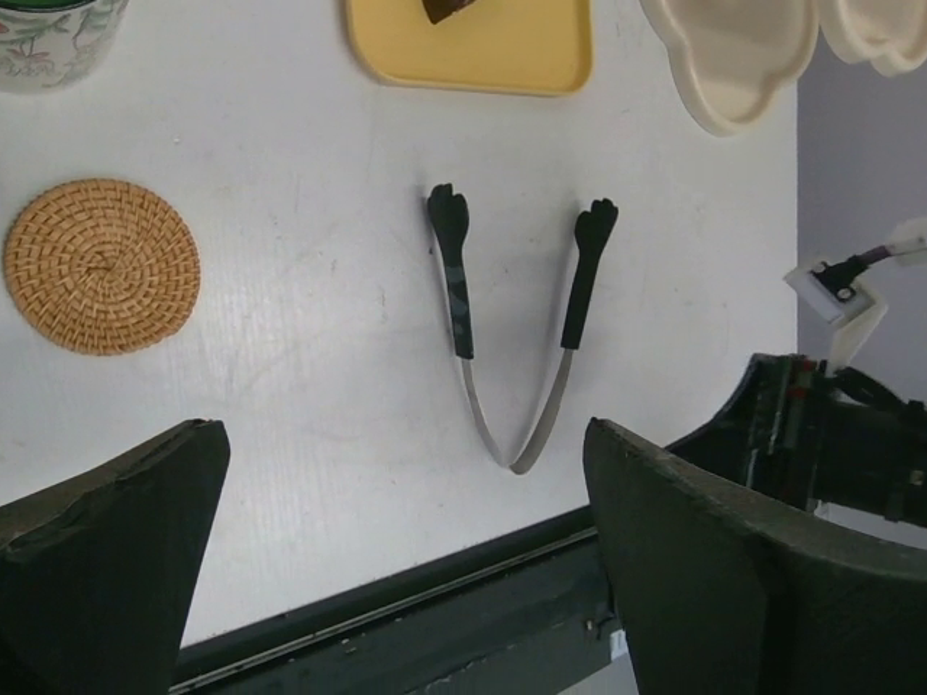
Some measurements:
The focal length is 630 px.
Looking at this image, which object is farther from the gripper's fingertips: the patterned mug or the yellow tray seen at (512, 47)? yellow tray
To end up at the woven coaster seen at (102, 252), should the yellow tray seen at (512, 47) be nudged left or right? left
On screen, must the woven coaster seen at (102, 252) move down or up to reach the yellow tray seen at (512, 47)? up
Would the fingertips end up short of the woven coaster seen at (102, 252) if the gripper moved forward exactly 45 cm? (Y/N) N
